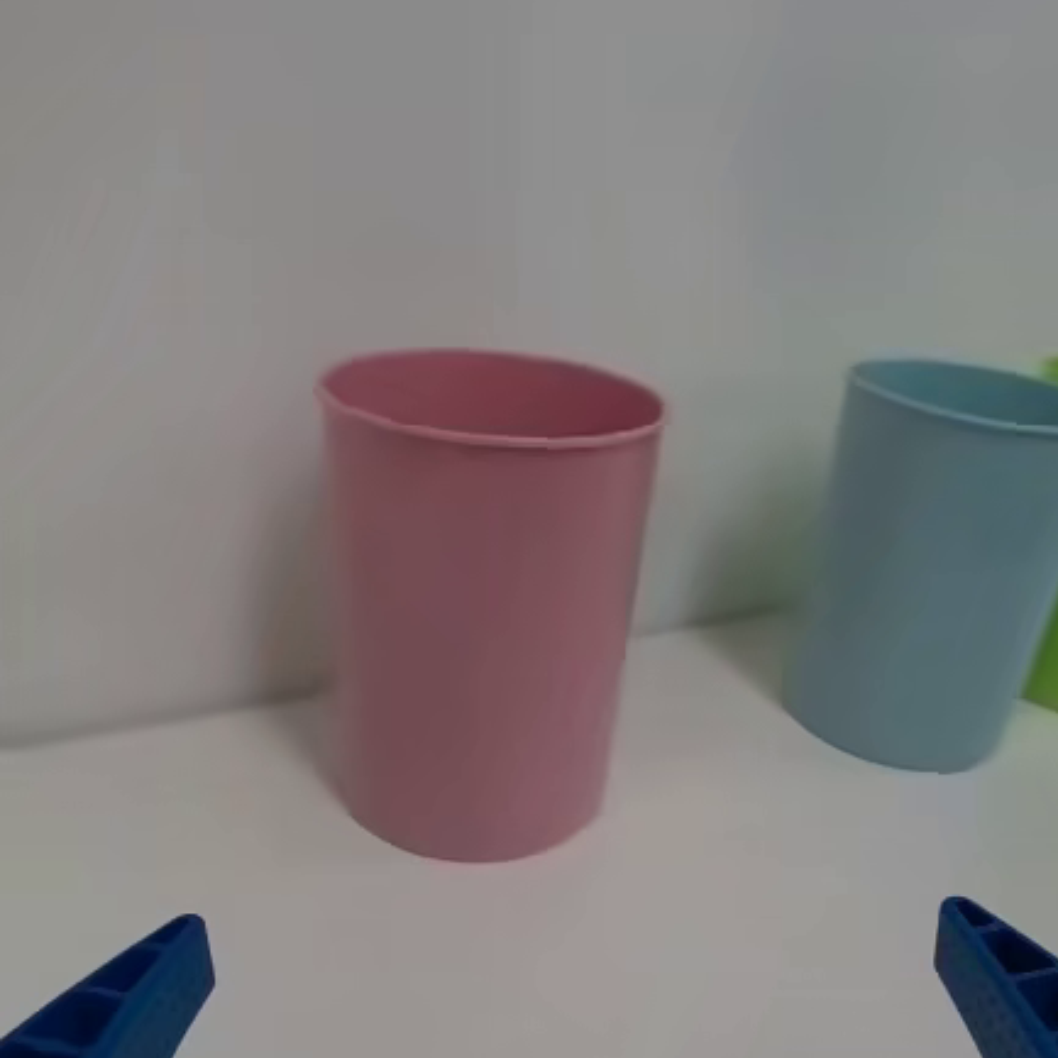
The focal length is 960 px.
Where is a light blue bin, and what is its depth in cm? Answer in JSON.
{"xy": [946, 538], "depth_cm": 53.2}
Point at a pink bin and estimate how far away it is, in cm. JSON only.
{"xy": [487, 558], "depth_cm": 40.5}
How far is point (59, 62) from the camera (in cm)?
41.4
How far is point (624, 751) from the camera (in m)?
0.59
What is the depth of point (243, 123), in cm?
45.8
